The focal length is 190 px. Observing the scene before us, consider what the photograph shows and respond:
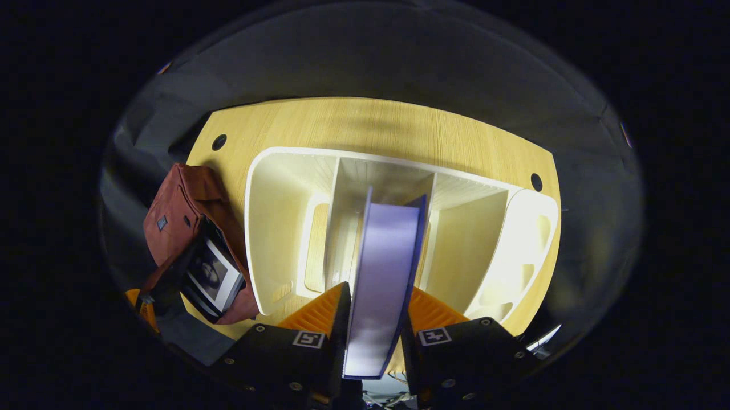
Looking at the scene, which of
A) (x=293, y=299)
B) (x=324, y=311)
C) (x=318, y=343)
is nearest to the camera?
(x=318, y=343)

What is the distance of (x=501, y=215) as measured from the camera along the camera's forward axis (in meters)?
0.145

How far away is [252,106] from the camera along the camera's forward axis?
1.139ft

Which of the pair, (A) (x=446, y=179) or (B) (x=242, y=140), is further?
(B) (x=242, y=140)

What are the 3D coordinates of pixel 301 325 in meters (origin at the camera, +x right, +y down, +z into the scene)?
(-0.036, 0.074, 0.079)

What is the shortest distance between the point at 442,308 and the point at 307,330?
0.084 meters

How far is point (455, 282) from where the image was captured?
20.4cm

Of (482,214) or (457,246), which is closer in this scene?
(482,214)

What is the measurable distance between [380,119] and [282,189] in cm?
26.7

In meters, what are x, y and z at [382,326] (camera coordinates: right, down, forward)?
(0.011, 0.086, 0.097)

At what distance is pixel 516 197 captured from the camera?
0.132 m

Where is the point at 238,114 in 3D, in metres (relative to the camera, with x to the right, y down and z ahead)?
(-0.353, -0.301, 0.348)

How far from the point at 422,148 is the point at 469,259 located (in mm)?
258

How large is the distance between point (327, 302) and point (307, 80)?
399 millimetres

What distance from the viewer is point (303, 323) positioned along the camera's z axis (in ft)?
0.269

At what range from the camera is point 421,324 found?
3.23 inches

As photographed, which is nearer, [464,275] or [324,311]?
[324,311]

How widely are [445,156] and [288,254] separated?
36.5 cm

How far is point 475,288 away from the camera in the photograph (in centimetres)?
15.5

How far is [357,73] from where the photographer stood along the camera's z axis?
0.772 feet

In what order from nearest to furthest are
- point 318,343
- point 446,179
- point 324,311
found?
point 318,343
point 324,311
point 446,179

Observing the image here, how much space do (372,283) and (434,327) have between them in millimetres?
49

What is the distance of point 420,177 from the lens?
15.8cm
